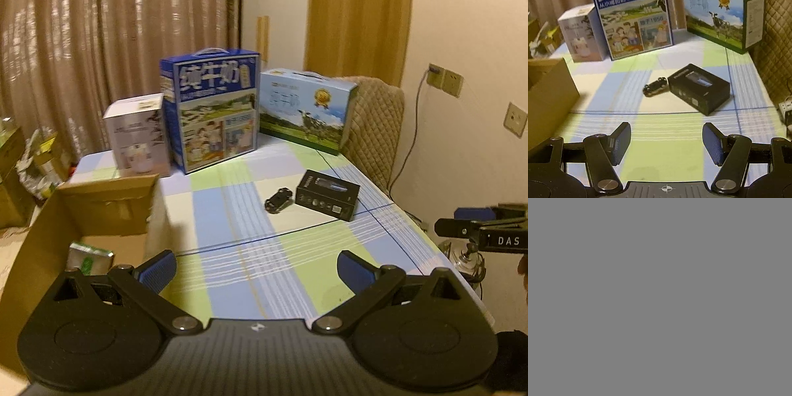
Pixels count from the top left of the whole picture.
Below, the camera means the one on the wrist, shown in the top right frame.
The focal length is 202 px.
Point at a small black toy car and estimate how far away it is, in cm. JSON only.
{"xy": [655, 86], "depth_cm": 50.3}
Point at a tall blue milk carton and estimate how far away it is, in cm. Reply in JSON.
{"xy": [632, 11], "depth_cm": 59.4}
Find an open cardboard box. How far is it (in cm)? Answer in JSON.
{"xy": [541, 91], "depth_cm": 39.0}
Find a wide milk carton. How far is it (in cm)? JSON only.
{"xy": [723, 13], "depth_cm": 57.6}
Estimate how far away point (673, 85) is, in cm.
47.6
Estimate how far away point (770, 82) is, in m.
0.812
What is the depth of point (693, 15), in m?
0.705
